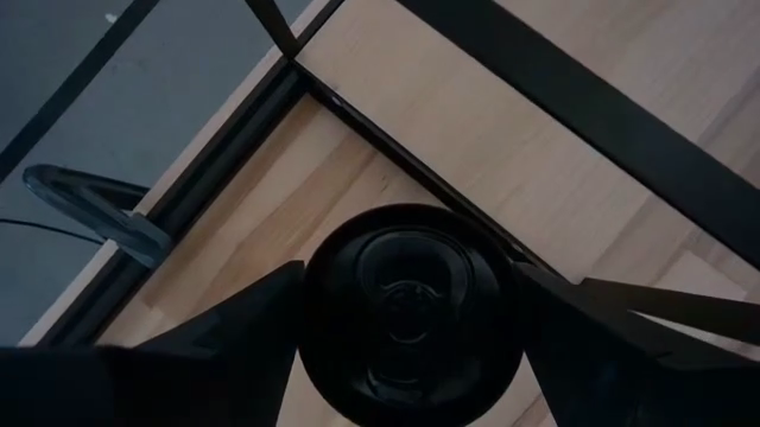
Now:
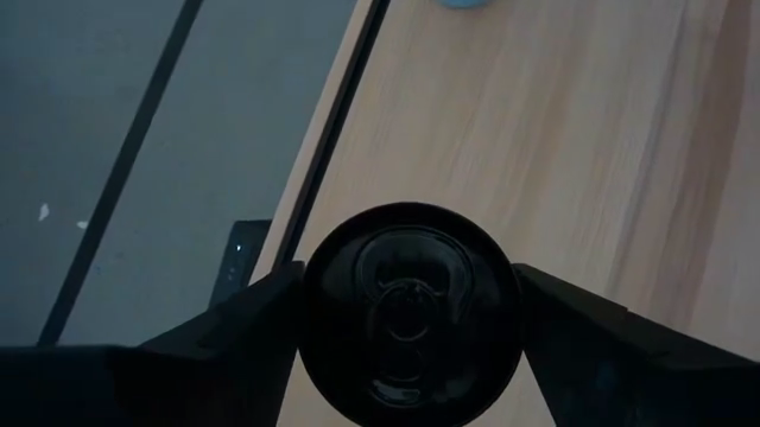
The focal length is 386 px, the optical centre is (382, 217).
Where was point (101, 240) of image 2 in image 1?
[126, 40]
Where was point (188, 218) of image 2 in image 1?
[221, 50]
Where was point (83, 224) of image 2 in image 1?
[112, 18]
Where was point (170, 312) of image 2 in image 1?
[174, 135]
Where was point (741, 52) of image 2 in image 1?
out of view
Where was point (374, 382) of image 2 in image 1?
moved
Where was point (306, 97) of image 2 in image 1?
out of view
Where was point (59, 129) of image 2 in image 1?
out of view
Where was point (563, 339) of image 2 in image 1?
on the gripper
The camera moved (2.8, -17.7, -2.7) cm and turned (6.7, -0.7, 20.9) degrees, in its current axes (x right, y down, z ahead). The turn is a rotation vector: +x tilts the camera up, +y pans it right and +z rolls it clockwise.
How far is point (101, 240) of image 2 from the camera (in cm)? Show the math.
In image 1: (126, 40)
Lens distortion: small
Corrected for the turn = (126, 40) rotated by (-6.7, 0.7, -20.9) degrees = (104, 188)
Parallax in y = 188 - 240 = -52 px
Pixels from centre = 188 - 217 = -29 px
Depth = (focal length * move down - pixels from centre * move ahead) / parallax = (386 * (-17.7) - (-29) * (-2.7)) / (-52) = (-6832.2 - 78.3) / (-52) = -6910.5 / (-52) = 132.9 cm
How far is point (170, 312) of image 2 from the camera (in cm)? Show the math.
In image 1: (174, 135)
Lens distortion: small
Corrected for the turn = (174, 135) rotated by (-6.7, 0.7, -20.9) degrees = (174, 258)
Parallax in y = 258 - 312 = -54 px
Pixels from centre = 258 - 217 = 41 px
Depth = (focal length * move down - pixels from centre * move ahead) / parallax = (386 * (-17.7) - 41 * (-2.7)) / (-54) = (-6832.2 - (-110.7)) / (-54) = -6721.5 / (-54) = 124.5 cm
